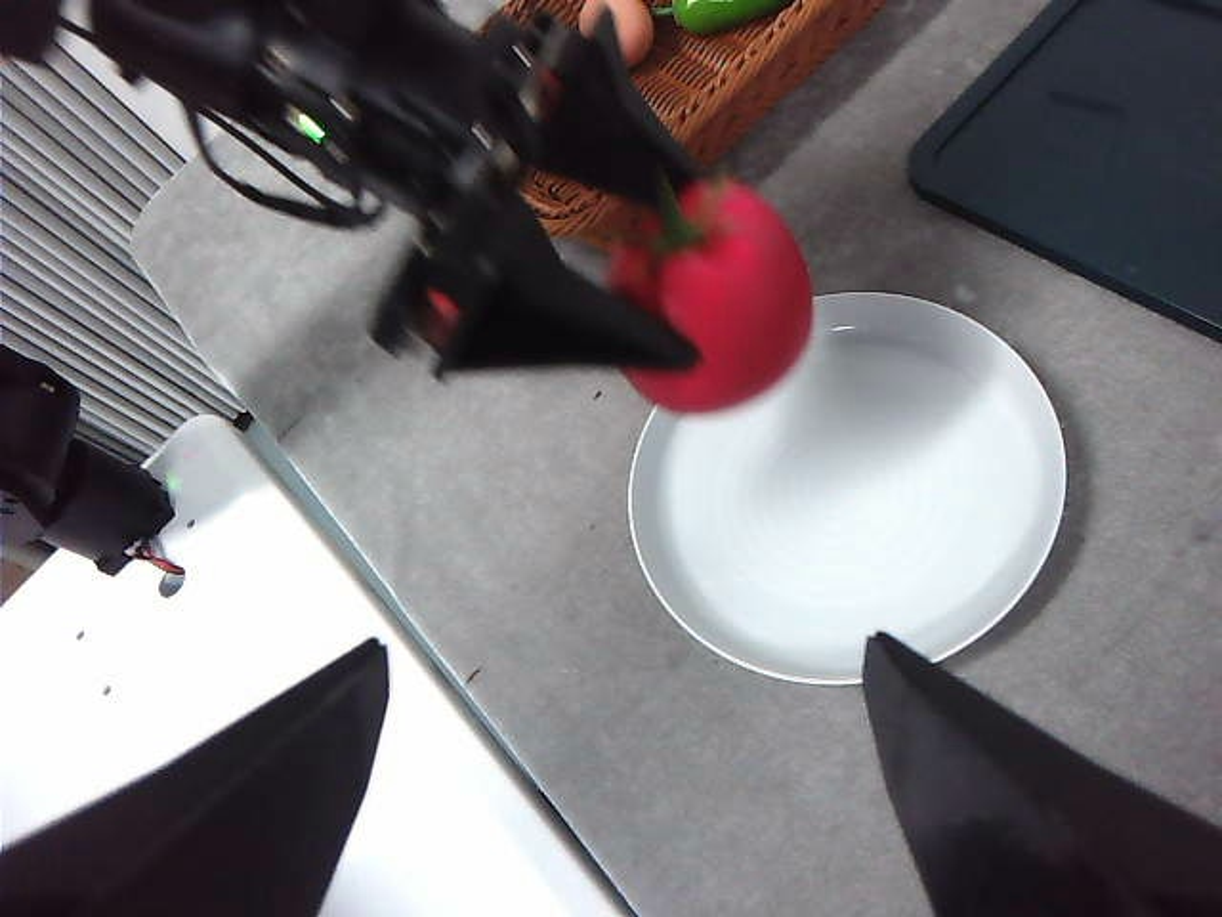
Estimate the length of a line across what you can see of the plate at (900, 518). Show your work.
True size ≈ 18.3 cm
Edges: (676, 620), (1036, 375)
Size in the image = √((1036 - 676)² + (620 - 375)²) = 435 px
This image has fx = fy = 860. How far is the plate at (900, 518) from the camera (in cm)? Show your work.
Depth = focal length × true size / size in the image = 860 × 18.3 / 435 = 36.2 cm
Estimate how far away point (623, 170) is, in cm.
29.3
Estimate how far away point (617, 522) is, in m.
0.424
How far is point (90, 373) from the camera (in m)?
1.457
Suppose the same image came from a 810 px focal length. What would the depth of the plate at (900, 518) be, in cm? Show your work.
Depth = focal length × true size / size in the image = 810 × 18.3 / 435 = 34.1 cm
